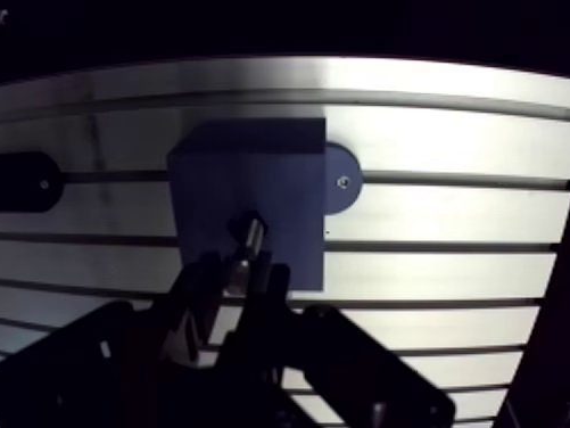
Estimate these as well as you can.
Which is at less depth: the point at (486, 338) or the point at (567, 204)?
In this photo, of the point at (486, 338) and the point at (567, 204), the one closer to the camera is the point at (567, 204).
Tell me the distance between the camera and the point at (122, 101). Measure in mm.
The distance between the lens and the point at (122, 101) is 266 mm.
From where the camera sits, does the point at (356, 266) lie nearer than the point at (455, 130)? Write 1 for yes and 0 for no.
0
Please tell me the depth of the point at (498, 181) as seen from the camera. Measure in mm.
The depth at the point at (498, 181) is 265 mm.
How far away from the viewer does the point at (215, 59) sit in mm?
The z-distance from the camera to the point at (215, 59) is 244 mm.
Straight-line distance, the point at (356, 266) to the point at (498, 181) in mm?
Measured point to point, the point at (356, 266) and the point at (498, 181) are 114 mm apart.
